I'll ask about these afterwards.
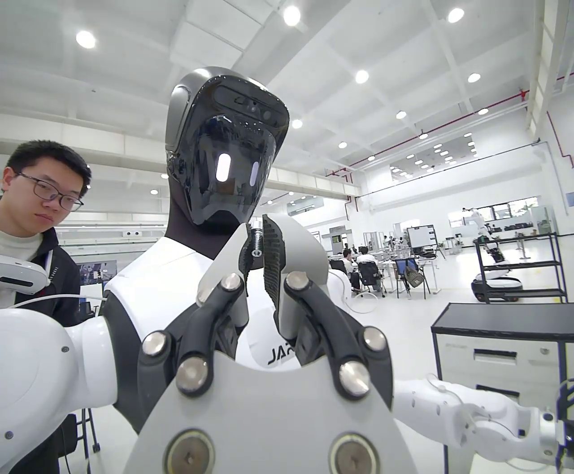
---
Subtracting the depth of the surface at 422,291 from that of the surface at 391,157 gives 2.28 m.
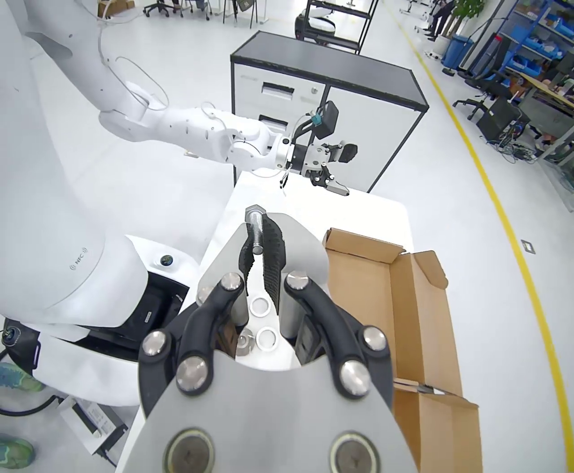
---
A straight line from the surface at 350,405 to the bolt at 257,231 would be 0.09 m long.
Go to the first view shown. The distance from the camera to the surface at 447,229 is 5.85 m.
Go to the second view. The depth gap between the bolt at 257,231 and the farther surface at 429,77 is 3.41 m.
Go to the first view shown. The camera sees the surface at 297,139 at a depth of 5.37 m.
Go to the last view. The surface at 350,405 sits 0.05 m from the camera.
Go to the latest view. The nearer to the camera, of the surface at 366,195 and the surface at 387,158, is the surface at 366,195.
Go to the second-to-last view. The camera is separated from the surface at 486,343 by 0.69 m.
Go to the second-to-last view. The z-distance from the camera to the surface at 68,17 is 2.20 m.
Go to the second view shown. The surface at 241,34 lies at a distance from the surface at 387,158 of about 3.64 m.
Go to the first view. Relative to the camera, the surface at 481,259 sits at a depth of 2.99 m.
